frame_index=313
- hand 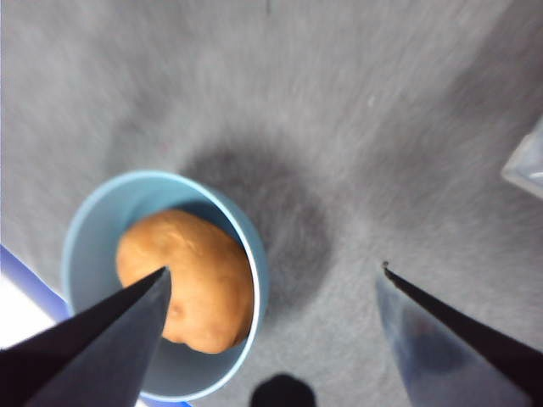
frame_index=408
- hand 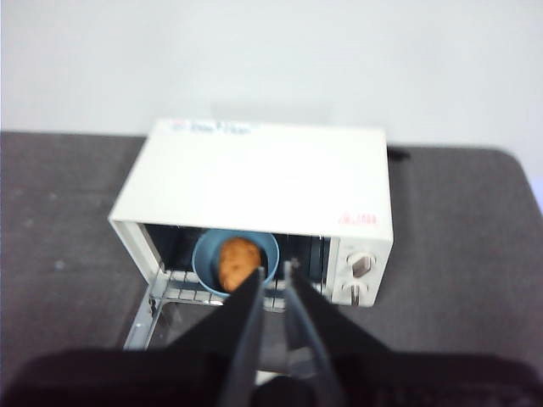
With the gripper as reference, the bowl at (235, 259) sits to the left.
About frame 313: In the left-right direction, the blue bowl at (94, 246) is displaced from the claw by 10.9 centimeters to the left.
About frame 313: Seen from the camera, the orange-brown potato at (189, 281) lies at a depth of 19.5 centimeters.
